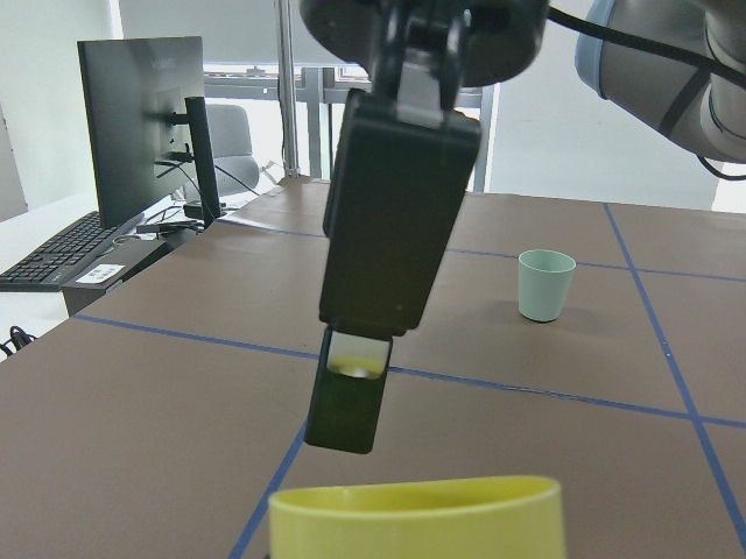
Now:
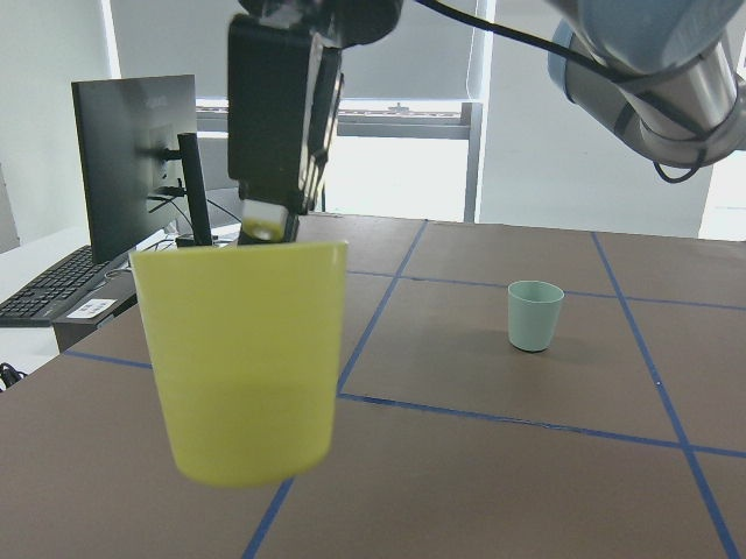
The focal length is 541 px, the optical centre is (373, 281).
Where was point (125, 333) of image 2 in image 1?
[134, 298]
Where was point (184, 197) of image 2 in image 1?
[192, 163]
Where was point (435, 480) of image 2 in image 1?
[443, 446]
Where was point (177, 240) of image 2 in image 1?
[185, 207]
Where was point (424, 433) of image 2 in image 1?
[433, 401]
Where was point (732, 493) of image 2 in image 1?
[740, 464]
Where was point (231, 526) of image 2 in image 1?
[241, 488]
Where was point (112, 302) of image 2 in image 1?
[121, 267]
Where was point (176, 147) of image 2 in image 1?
[183, 111]
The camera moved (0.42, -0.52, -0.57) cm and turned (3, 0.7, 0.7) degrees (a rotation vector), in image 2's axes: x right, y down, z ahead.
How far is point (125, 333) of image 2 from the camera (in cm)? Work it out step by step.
In image 1: (134, 298)
Lens distortion: small
Corrected for the turn = (134, 298) rotated by (-3, -0.7, -0.7) degrees = (126, 330)
Shift in y = 330 - 333 = -3 px, too small to triangulate
Depth ≈ 81.7 cm
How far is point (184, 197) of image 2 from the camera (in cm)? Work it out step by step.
In image 1: (192, 163)
Lens distortion: small
Corrected for the turn = (192, 163) rotated by (-3, -0.7, -0.7) degrees = (185, 194)
Shift in y = 194 - 197 = -3 px, too small to triangulate
Depth ≈ 122.3 cm
